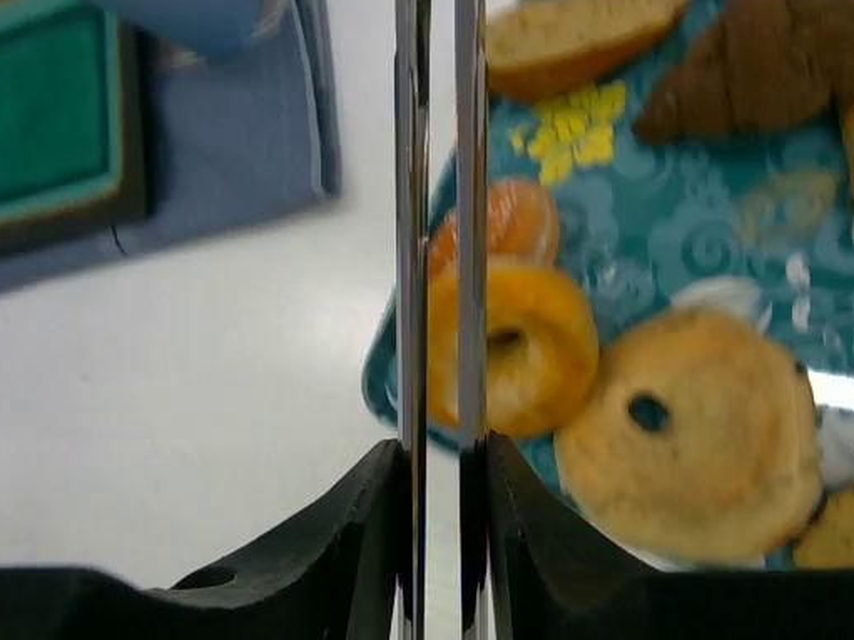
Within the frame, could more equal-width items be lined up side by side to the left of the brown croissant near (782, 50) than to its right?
yes
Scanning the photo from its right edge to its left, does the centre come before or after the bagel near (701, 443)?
after
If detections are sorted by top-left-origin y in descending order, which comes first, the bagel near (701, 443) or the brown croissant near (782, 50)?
the bagel
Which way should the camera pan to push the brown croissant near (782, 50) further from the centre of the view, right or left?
left
